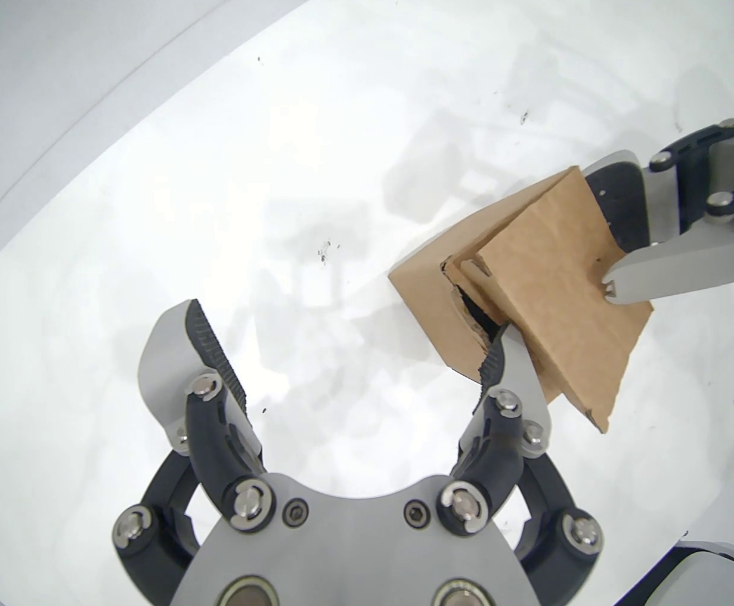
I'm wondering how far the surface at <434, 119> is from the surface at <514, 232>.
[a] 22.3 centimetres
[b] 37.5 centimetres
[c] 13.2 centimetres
c
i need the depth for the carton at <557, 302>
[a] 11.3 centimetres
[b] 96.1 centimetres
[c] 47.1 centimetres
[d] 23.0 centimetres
a
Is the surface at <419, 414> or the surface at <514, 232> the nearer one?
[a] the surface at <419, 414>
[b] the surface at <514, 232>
b
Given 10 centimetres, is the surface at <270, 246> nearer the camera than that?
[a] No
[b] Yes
a
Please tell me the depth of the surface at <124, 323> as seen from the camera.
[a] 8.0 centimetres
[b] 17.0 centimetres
b
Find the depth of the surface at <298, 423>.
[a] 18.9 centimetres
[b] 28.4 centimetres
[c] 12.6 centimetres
a
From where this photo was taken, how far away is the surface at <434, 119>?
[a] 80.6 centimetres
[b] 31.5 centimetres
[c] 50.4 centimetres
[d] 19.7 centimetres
d
